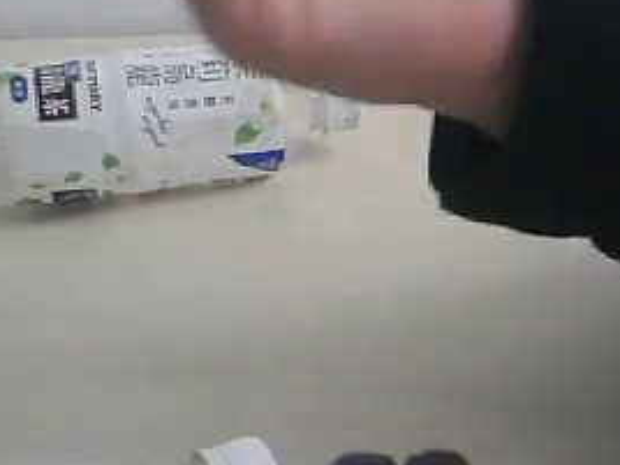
What is the distance between the camera and pixel (475,109) (centimeters)? Just the number. 26.6
How far off is pixel (158,271) from whoever took this picture (centimeters)? Just the number. 48.7
distance from camera to pixel (359,251) (centimeters)? Just the number. 48.9
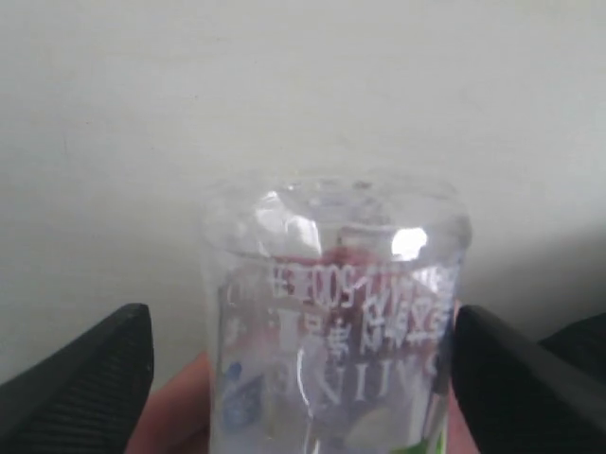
What is the distance between the camera and pixel (566,290) (centimeters)? Just the number. 26.7
How far off is pixel (119,205) from whoever took this picture (centimeters)? Just the number. 23.7
distance from camera to pixel (385,71) (centimeters)? Just the number. 24.4
